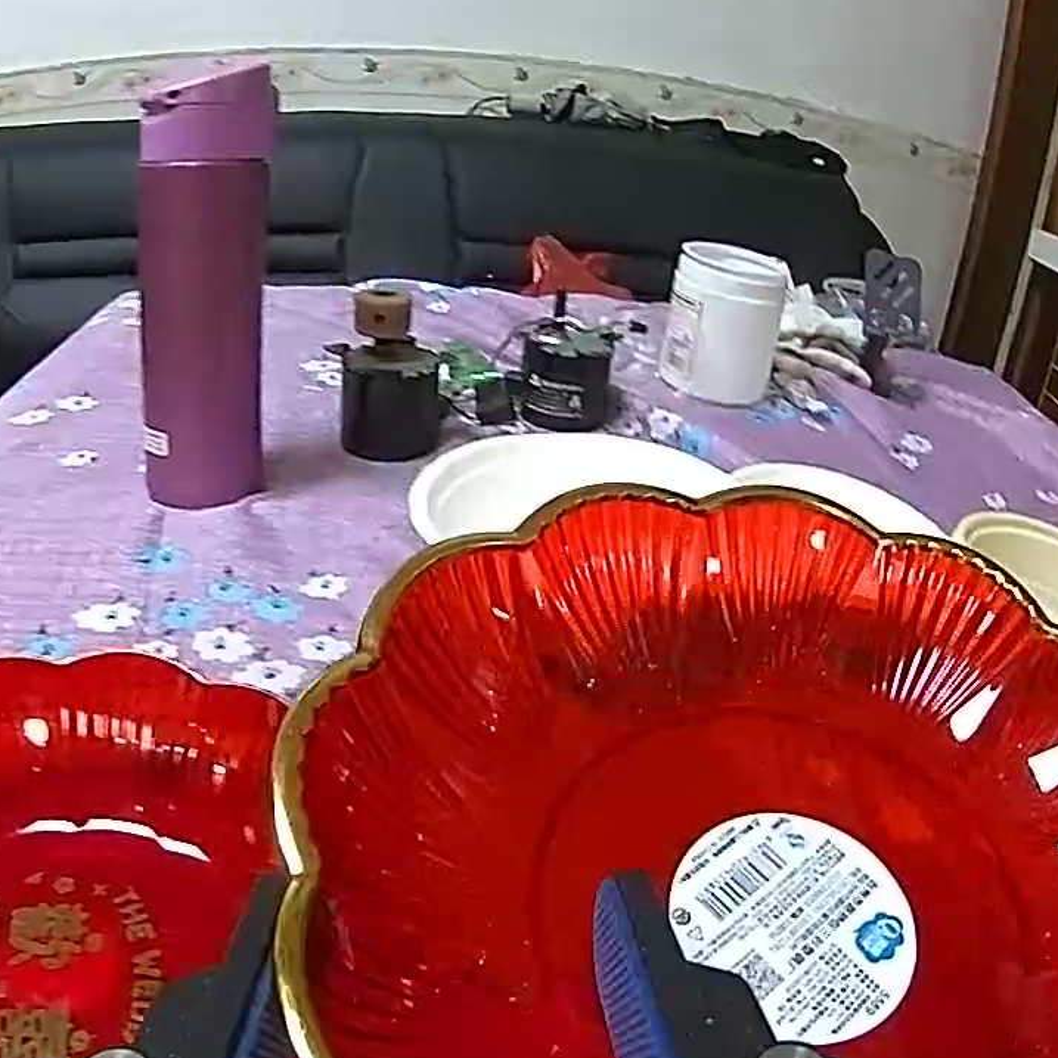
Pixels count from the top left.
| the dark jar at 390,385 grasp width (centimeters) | 5.7 |
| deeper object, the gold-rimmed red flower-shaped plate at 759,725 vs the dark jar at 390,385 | dark jar |
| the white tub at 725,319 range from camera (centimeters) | 59.4 |
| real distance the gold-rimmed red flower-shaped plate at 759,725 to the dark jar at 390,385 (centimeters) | 37.5 |
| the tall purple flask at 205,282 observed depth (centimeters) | 39.3 |
